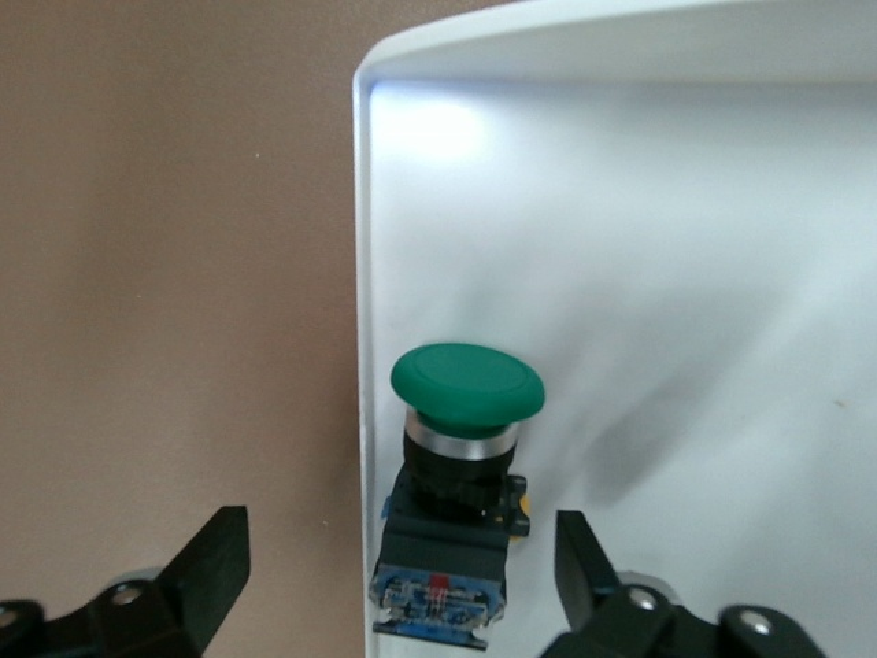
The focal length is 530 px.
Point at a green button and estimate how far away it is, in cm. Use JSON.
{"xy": [467, 390], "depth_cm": 16.4}
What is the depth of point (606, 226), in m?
0.200
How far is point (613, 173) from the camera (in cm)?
19.5
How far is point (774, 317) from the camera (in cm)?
20.2
